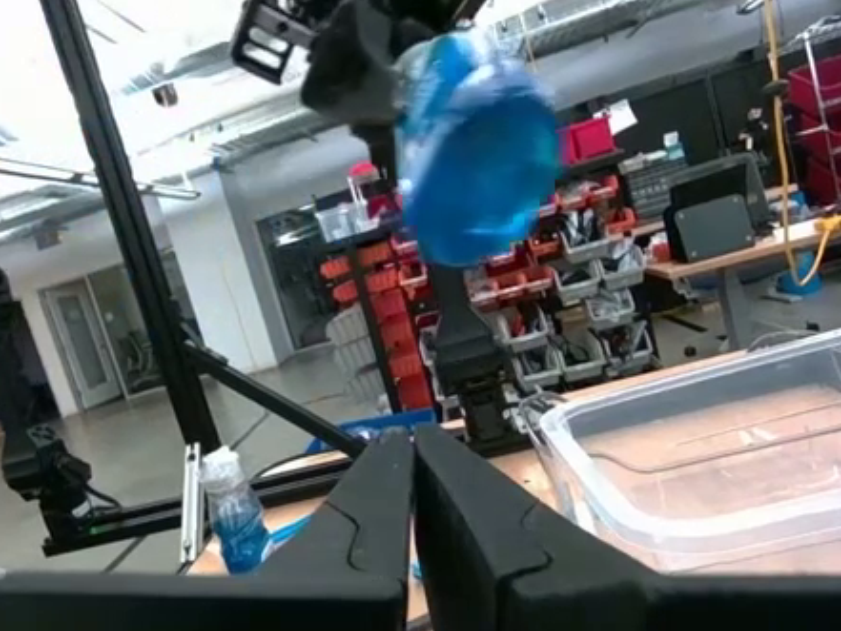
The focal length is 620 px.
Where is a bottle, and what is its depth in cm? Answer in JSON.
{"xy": [237, 523], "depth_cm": 46.3}
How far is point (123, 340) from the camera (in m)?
4.951
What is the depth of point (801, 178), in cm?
392.7
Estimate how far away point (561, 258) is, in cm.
227.5
